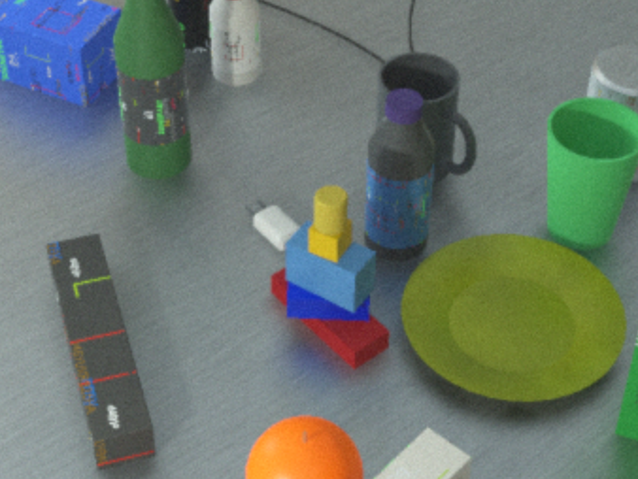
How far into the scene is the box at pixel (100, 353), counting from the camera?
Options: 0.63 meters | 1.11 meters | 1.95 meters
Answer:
1.11 meters
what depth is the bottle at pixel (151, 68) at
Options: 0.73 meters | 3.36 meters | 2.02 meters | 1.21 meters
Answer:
1.21 meters
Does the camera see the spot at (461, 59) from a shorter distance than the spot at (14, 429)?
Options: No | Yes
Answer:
No
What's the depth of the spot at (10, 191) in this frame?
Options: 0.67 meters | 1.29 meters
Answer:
1.29 meters
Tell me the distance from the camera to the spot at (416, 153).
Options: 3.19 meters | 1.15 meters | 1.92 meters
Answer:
1.15 meters
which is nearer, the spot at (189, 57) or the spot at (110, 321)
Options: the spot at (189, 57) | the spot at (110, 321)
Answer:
the spot at (110, 321)
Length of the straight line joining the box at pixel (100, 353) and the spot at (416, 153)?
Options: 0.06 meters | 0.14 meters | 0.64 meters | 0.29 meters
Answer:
0.29 meters
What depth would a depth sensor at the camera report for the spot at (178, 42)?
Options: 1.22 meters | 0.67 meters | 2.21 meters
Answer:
1.22 meters
